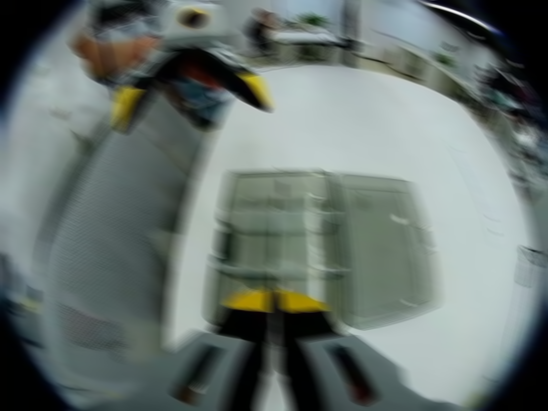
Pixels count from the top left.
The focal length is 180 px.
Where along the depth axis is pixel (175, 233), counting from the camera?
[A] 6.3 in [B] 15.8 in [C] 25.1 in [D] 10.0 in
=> D
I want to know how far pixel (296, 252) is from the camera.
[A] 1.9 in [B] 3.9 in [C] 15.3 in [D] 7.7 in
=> D
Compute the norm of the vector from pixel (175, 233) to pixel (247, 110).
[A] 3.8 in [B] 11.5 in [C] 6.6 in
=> B
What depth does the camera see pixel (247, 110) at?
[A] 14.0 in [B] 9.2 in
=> A
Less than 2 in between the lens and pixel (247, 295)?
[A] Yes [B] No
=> B
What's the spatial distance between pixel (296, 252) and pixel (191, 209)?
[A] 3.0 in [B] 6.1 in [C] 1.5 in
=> B
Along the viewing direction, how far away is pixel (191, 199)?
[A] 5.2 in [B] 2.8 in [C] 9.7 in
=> C
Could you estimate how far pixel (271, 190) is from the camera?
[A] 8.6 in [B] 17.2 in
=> A
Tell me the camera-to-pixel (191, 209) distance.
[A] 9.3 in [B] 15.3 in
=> A
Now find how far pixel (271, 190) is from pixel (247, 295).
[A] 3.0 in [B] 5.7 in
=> B
